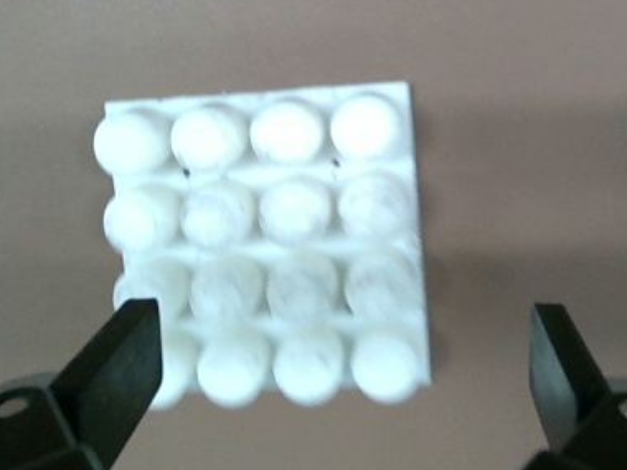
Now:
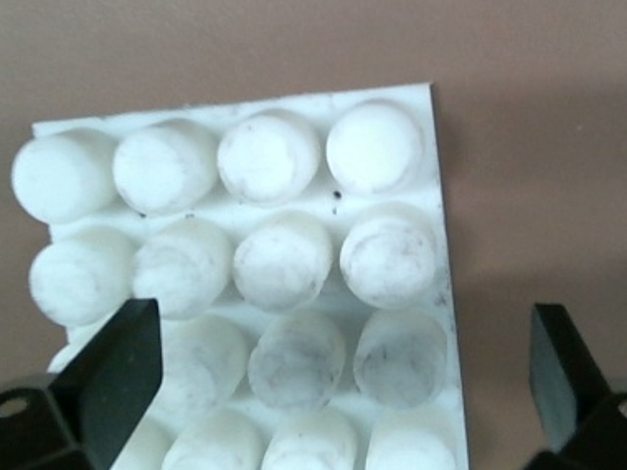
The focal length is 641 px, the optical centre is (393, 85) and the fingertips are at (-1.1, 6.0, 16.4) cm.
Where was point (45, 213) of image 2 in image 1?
[118, 169]
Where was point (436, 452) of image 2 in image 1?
[406, 355]
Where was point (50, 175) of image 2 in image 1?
[123, 140]
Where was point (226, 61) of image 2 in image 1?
[255, 60]
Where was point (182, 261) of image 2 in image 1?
[221, 207]
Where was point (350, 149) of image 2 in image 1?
[347, 127]
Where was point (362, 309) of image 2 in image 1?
[353, 244]
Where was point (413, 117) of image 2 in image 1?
[395, 106]
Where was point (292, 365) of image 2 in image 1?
[300, 285]
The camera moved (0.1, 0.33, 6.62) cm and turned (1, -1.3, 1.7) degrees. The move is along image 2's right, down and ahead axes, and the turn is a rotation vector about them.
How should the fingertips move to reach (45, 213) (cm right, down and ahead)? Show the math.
Same point in image 1: (118, 169)
Lens distortion: small
With the camera's turn undone = (118, 169) rotated by (-1, 1.3, -1.7) degrees = (137, 187)
Disparity in x = 137 - 45 = 92 px
Pixels from centre = 137 - 393 = -256 px
Depth = (focal length * move right - pixels from centre * move ahead) / disparity = (641 * 0.1 - (-256) * 6.62) / 92 = (64.1 - (-1694.72)) / 92 = 1758.82 / 92 = 19.1 cm
Right of the camera = (x - centre x) * depth / focal length = (45 - 393) * 19.1 / 641 = -10.4 cm
Down from the camera = (y - centre y) * depth / focal length = (213 - 85) * 19.1 / 641 = 3.8 cm
Offset = (right, down, depth) - fingertips = (-10.4, 3.8, 19.1) - (-1.1, 6.0, 16.4) = (-9.3, -2.2, 2.7) cm
Would closing now pinch that exact spot? no
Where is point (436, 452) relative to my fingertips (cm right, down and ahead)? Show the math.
Same point in image 1: (406, 355)
Lens distortion: small
With the camera's turn undone = (406, 355) rotated by (-1, 1.3, -1.7) degrees = (429, 368)
Disparity in y = 368 - 452 = -84 px
Pixels from centre = 368 - 85 = 283 px
Depth = (focal length * move down - pixels from centre * move ahead) / disparity = (641 * 0.33 - 283 * 6.62) / (-84) = (211.53 - 1873.46) / (-84) = -1661.93 / (-84) = 19.8 cm
Right of the camera ~ 1.3 cm
Down from the camera ~ 11.5 cm
Offset = (right, down, depth) - fingertips = (1.3, 11.5, 19.8) - (-1.1, 6.0, 16.4) = (2.4, 5.5, 3.4) cm
Would closing now pinch that exact spot? no
